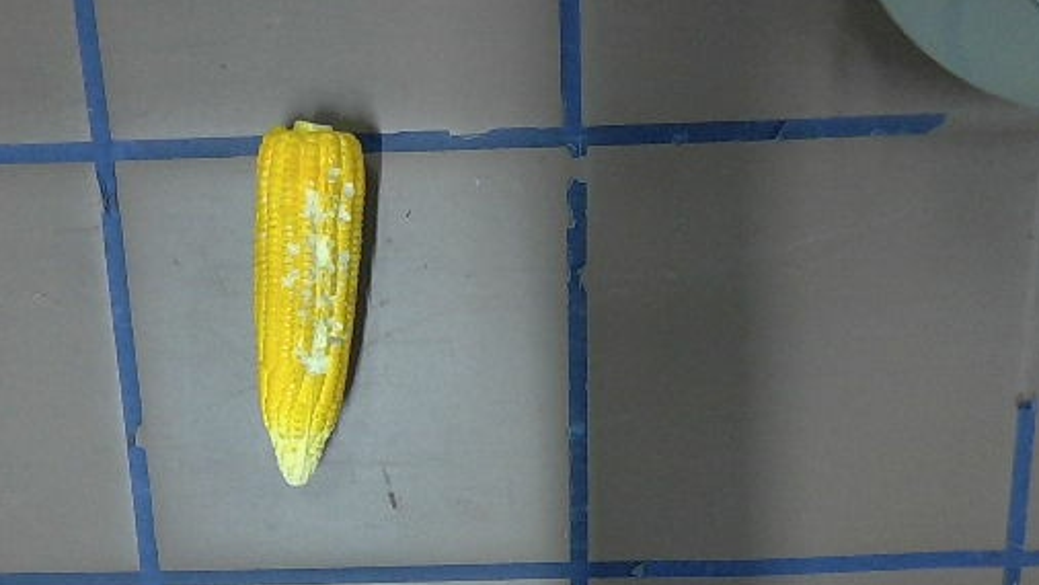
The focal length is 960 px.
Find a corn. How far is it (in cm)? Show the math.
Position in the image: (309, 165)
Edge pixels: (300, 485), (312, 124)
Size in pixels = √((312 − 300)² + (485 − 124)²) = 361 px
Real size ≈ 17.6 cm
Distance from the camera = focal length × real size / size in pixels = 960 × 17.6 / 361 = 46.8 cm
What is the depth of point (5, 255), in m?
0.488
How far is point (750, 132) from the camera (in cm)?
47.2
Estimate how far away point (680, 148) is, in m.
0.474
